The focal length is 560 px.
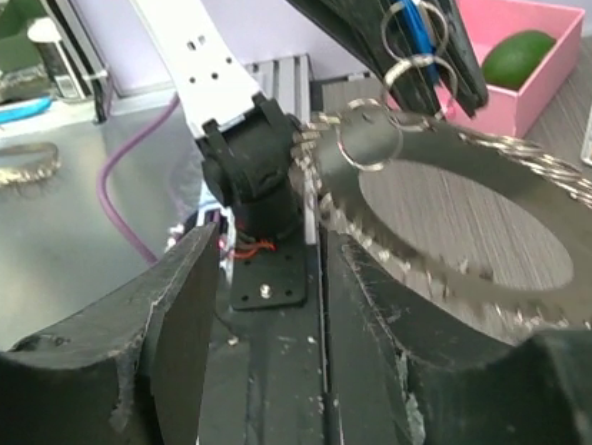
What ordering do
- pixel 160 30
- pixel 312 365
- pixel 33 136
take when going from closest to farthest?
1. pixel 160 30
2. pixel 312 365
3. pixel 33 136

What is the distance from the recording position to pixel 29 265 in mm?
611

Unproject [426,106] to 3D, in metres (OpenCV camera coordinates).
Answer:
(0.039, -0.035, 0.167)

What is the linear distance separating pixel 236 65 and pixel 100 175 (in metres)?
0.32

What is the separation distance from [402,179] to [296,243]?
13.2 centimetres

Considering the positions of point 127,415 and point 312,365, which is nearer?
point 127,415

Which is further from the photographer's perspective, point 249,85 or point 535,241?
point 535,241

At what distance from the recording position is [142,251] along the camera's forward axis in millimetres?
588

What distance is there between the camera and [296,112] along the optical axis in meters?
0.69

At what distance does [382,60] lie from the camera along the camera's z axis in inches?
6.27

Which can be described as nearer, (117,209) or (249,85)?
(249,85)

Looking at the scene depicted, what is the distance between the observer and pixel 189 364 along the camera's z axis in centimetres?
10.6

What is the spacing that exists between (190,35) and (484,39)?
405 millimetres

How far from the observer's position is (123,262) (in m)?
0.58

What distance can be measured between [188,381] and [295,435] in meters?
0.35

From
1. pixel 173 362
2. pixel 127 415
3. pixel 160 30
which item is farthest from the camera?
pixel 160 30

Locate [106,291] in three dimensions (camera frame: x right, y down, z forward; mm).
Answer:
(-190, 68, 563)

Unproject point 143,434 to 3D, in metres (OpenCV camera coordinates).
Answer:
(-0.019, 0.027, 0.072)

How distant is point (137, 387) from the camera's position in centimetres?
6.9

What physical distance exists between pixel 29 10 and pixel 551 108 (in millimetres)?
935

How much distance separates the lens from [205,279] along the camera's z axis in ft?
0.41

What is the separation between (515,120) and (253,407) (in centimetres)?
35.7

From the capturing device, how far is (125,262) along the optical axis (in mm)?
584
